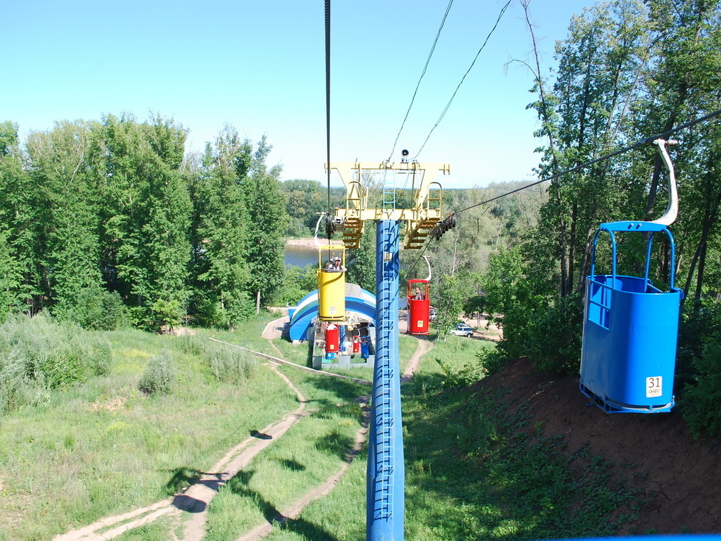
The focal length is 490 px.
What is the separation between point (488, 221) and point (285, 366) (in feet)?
109

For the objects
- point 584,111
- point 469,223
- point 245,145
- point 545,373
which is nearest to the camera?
point 545,373

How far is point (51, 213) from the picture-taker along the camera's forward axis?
30120 millimetres

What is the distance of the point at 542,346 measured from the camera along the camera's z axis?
14.4m

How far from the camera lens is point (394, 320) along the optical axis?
29.5ft

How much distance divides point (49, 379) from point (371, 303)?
57.2 ft

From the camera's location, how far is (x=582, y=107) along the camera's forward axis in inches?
766

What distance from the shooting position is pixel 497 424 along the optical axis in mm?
14273

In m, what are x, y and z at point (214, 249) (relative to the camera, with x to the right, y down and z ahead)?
(-10.18, -1.43, 34.05)

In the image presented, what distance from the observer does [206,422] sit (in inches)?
635

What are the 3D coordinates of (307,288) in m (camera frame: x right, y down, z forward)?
(-5.27, 1.77, 48.24)

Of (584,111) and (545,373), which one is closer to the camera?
(545,373)

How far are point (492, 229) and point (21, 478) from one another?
4576cm

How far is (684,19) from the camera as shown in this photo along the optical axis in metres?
16.0

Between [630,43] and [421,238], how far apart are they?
46.1ft

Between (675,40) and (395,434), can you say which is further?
(675,40)

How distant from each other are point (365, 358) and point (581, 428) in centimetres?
1535

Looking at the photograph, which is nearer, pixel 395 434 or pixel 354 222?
pixel 395 434

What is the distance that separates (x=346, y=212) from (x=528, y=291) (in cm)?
1137

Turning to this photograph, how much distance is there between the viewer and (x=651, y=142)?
5.19 metres

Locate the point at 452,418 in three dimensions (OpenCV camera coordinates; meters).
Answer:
(3.05, 4.93, 16.30)

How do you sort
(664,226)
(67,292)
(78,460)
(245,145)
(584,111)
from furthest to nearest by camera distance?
(245,145) → (67,292) → (584,111) → (78,460) → (664,226)

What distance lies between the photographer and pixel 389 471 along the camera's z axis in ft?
27.0
